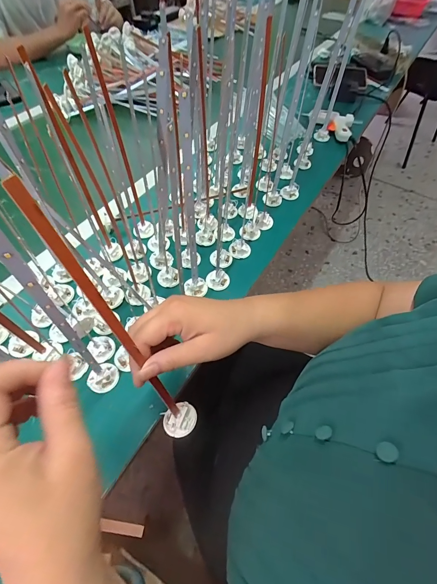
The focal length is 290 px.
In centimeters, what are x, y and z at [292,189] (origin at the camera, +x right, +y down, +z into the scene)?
(15.2, -21.0, 60.6)

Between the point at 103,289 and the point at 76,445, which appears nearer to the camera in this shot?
the point at 76,445

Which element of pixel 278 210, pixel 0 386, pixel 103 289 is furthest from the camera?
pixel 278 210

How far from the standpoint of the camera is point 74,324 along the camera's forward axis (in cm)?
41.2

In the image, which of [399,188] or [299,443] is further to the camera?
[399,188]

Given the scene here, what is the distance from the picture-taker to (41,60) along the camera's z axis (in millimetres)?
930

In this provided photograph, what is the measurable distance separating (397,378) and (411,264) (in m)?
1.47

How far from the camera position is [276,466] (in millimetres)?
212

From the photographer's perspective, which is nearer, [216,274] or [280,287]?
[216,274]

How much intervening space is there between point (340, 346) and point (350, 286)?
11.8 cm

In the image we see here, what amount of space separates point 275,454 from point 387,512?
0.08 meters

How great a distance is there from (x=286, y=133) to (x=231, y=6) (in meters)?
0.35

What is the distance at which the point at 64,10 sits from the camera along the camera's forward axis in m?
0.83

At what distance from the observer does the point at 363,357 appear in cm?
23.9

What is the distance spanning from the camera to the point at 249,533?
19.2 centimetres

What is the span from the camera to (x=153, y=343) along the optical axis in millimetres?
260

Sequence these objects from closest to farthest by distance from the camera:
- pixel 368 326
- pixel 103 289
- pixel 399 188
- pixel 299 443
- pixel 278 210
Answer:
pixel 299 443 → pixel 368 326 → pixel 103 289 → pixel 278 210 → pixel 399 188

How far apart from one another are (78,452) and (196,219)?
0.46 m

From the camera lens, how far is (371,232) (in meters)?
1.54

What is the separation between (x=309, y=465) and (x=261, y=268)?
0.37 metres

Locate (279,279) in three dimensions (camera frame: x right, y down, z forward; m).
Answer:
(0.290, -0.057, 1.390)

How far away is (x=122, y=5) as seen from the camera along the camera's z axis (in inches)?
64.71

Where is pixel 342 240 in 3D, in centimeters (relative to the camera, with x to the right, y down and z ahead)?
(63.6, -26.4, 151.2)
